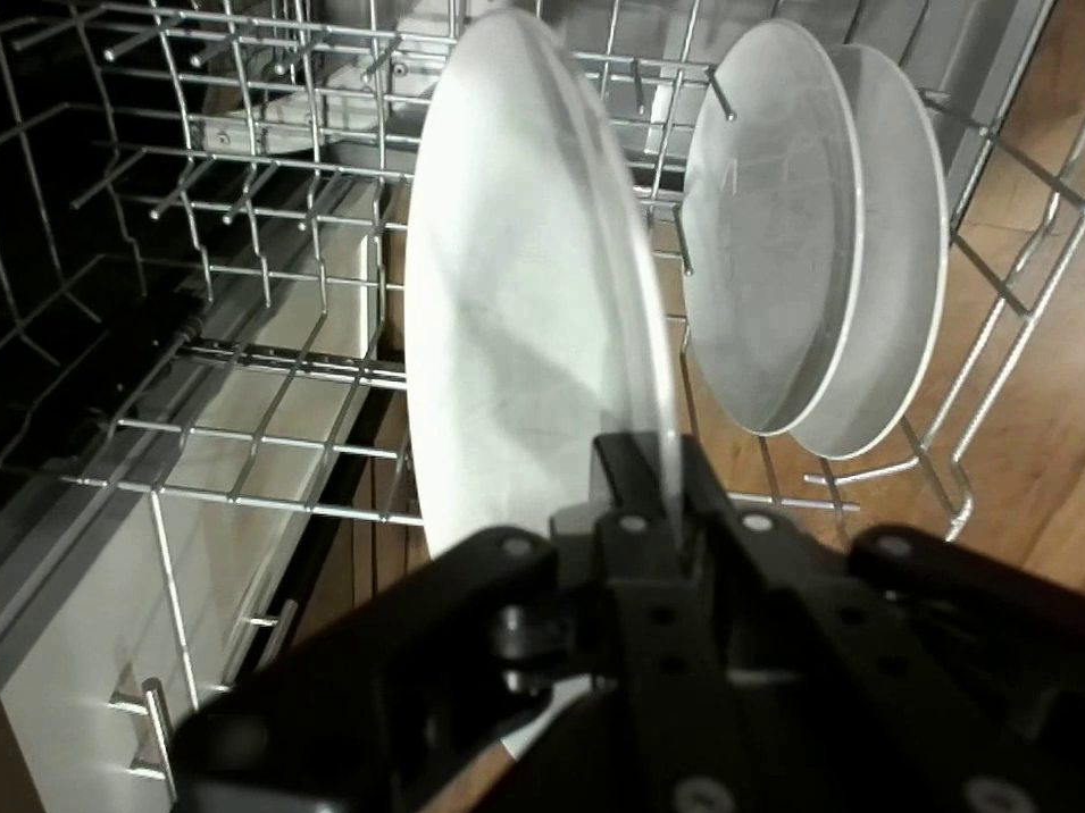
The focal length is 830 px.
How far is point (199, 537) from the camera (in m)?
0.646
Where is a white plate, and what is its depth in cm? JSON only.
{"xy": [867, 395], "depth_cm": 37.9}
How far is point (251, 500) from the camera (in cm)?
44.9
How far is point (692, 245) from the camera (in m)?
0.485
